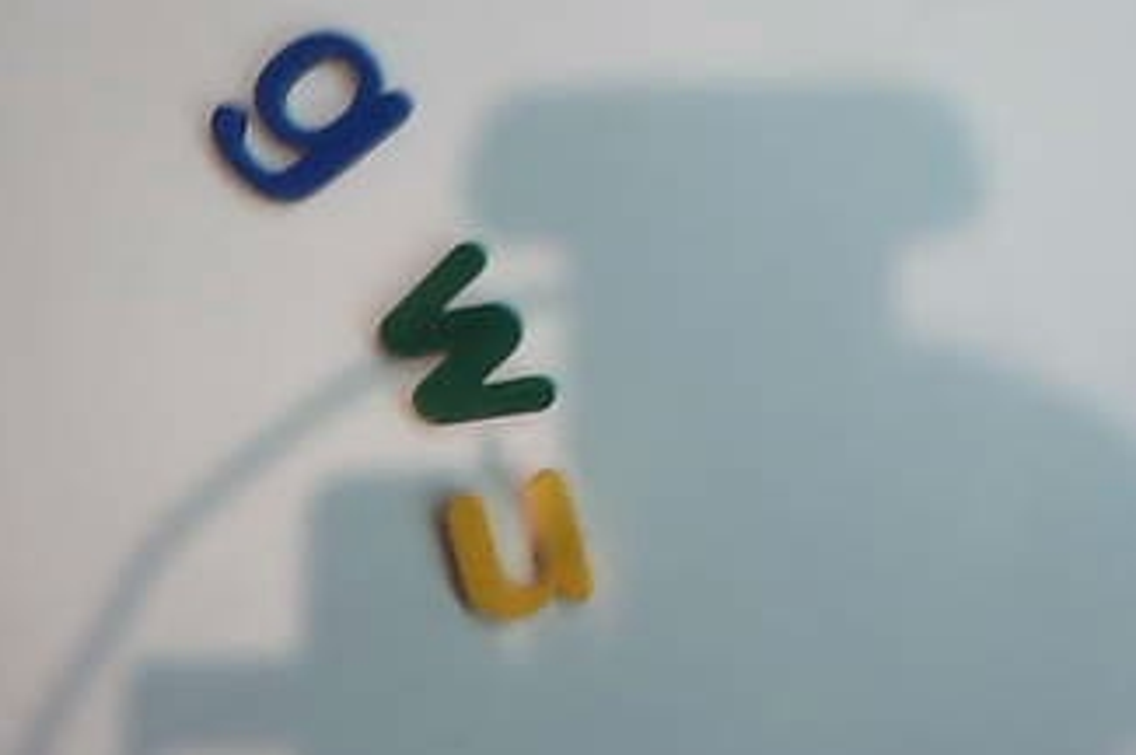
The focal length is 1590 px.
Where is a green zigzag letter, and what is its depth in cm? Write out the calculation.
Position in the image: (473, 337)
Opposite edges: (423, 278), (494, 415)
Size in the image = √((494 − 423)² + (415 − 278)²) = 154 px
True size ≈ 2.7 cm
Distance = focal length × true size ÷ size in the image = 1590 × 2.7 ÷ 154 = 27.9 cm
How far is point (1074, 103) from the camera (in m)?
0.29
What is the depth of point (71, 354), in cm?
27.5
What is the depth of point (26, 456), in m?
0.27
